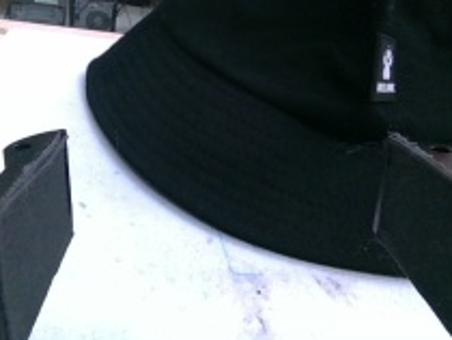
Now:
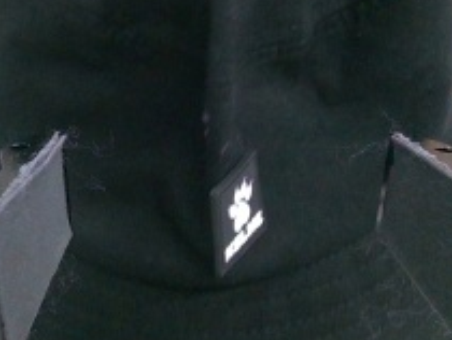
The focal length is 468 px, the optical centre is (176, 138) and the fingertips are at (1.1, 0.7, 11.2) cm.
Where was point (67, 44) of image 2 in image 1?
out of view
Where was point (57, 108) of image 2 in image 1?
[245, 16]
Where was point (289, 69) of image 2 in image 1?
[415, 12]
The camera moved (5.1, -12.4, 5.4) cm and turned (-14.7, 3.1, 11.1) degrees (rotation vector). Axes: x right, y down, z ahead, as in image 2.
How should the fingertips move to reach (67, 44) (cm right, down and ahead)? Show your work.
Same point in image 1: out of view, so can't triangulate
Depth ≈ 16.3 cm
Right of the camera = (x - centre x) × depth / focal length = (67 - 176) × 16.3 / 468 = -3.8 cm
Down from the camera = (y - centre y) × depth / focal length = (44 - 138) × 16.3 / 468 = -3.3 cm
From the fingertips = (right, down, depth) - fingertips = (-3.8, -3.3, 16.3) - (1.1, 0.7, 11.2) = (-4.9, -4.0, 5.1) cm
Between the fingers? no
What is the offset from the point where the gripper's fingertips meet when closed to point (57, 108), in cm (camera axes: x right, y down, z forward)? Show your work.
Same point in image 1: (245, 16)
Lens distortion: small
With the camera's turn undone = (245, 16) rotated by (14.7, -3.1, -11.1) degrees = (186, -133)
Shift in y = -133 - 108 = -241 px
Pixels from centre = -133 - 138 = -271 px
Depth = (focal length × move down - pixels from centre × move ahead) / shift = (468 × (-12.4) - (-271) × 5.4) / (-241) = (-5803.2 - (-1463.4)) / (-241) = -4339.8 / (-241) = 18.0 cm
Right of the camera = (x - centre x) × depth / focal length = (57 - 176) × 18.0 / 468 = -4.6 cm
Down from the camera = (y - centre y) × depth / focal length = (108 - 138) × 18.0 / 468 = -1.2 cm
From the fingertips = (right, down, depth) - fingertips = (-4.6, -1.2, 18.0) - (1.1, 0.7, 11.2) = (-5.7, -1.9, 6.8) cm
Between the fingers? no
